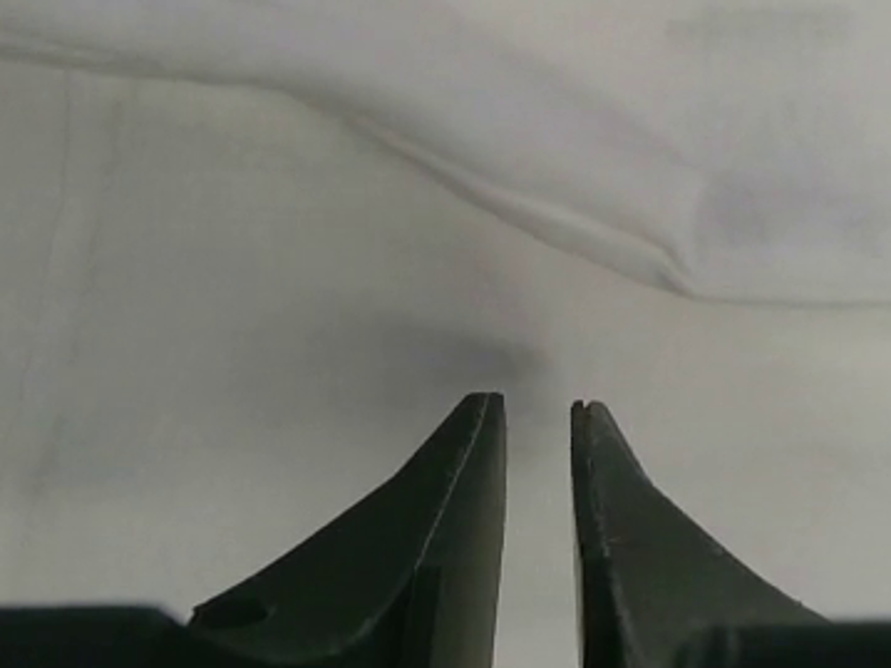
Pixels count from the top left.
Operator: In order to align with the white cloth at <152, 309>, should the arm translate left or right?
Robot: Going by the photo, left.
Operator: Quick check: fingertips to the white cloth at <152, 309>, along the approach axis, how far?
Robot: Approx. 1.3 centimeters.
